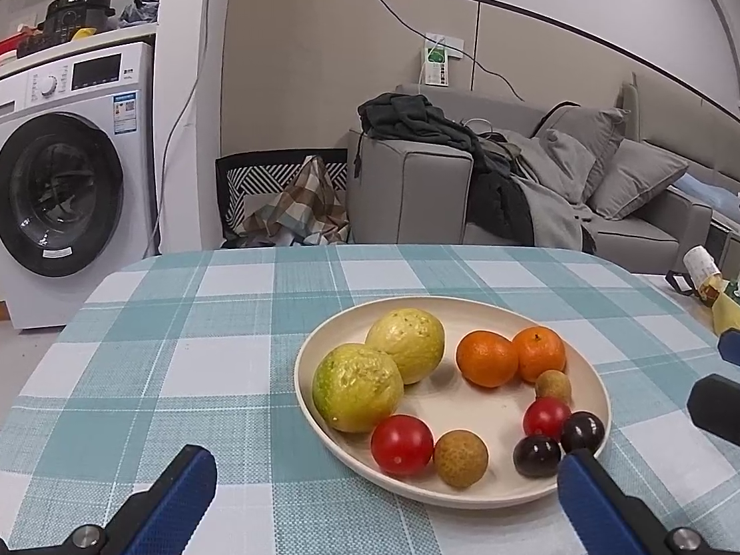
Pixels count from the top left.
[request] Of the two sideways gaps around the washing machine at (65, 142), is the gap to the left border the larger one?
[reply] No.
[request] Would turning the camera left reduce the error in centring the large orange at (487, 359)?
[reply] No.
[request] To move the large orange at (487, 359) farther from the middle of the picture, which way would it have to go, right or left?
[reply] Right.
